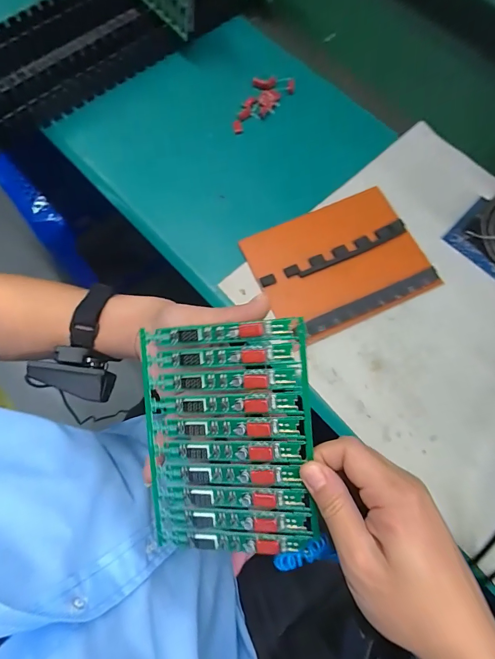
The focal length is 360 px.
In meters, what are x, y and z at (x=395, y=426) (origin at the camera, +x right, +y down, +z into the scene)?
(0.135, 0.088, 0.332)

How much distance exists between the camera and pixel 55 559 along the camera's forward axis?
241 millimetres

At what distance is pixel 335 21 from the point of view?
489 millimetres

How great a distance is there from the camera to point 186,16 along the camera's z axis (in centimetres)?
42.6

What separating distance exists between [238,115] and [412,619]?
1.585 ft

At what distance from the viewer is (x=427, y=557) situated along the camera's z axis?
0.194 metres

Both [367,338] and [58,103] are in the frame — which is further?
[58,103]

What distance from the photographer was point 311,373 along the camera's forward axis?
13.62 inches

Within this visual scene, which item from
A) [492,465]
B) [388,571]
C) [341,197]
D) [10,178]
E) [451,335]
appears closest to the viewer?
[388,571]

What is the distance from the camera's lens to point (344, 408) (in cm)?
33.8

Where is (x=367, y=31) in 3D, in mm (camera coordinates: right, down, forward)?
(162, -404, 492)

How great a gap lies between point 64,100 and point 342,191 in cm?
34.1

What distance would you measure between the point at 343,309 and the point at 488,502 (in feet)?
0.673

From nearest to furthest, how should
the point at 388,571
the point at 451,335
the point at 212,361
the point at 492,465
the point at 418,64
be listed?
1. the point at 388,571
2. the point at 212,361
3. the point at 492,465
4. the point at 451,335
5. the point at 418,64

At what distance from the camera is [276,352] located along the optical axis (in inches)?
9.74

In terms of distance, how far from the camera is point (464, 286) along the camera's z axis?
37.0cm

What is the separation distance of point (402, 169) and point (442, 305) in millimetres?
162

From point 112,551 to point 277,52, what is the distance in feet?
1.848

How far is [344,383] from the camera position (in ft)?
1.128

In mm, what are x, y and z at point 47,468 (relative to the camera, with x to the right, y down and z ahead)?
(-153, 106, 278)

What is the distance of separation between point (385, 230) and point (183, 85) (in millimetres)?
304

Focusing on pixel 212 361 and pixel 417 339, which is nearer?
pixel 212 361

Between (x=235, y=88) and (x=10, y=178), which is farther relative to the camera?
(x=10, y=178)
